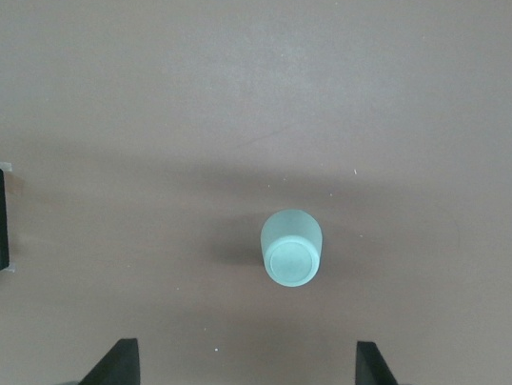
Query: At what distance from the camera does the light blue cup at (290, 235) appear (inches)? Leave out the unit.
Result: 15.0
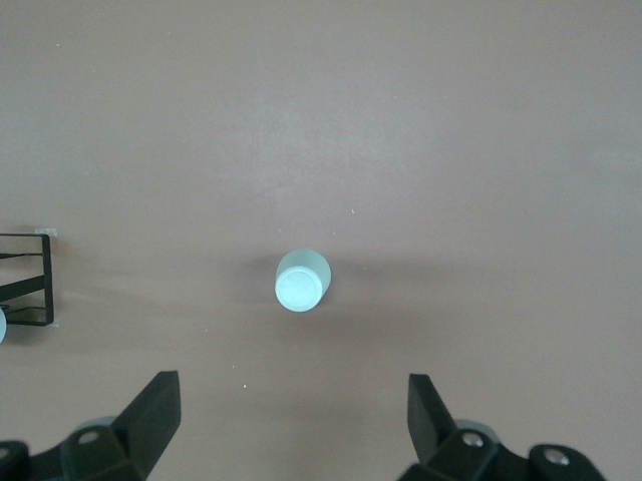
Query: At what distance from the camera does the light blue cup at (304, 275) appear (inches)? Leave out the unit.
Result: 18.2
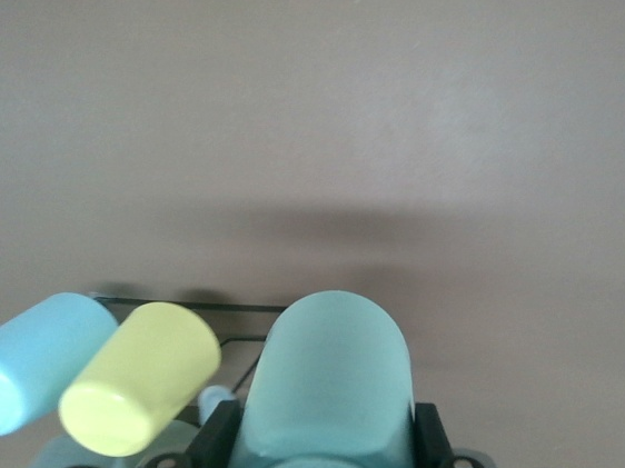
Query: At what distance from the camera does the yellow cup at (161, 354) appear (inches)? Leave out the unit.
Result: 11.2
